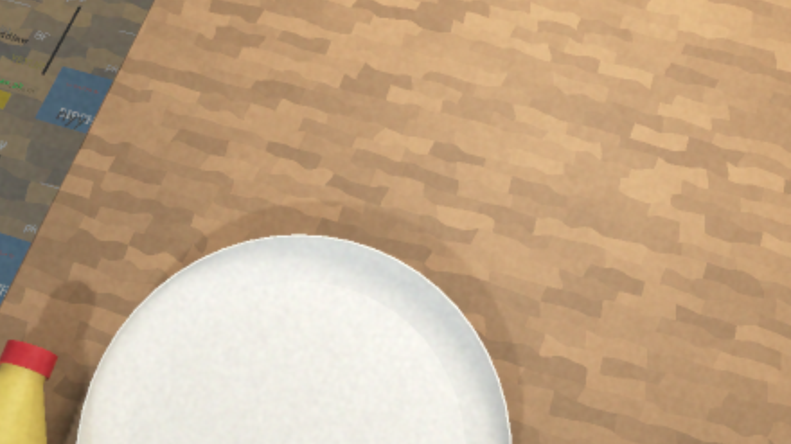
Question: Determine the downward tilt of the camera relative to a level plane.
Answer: 67°.

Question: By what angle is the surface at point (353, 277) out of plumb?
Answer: 62°.

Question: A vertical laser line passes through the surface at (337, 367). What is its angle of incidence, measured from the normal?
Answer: 0°.

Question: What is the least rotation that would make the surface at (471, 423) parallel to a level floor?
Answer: 26°.

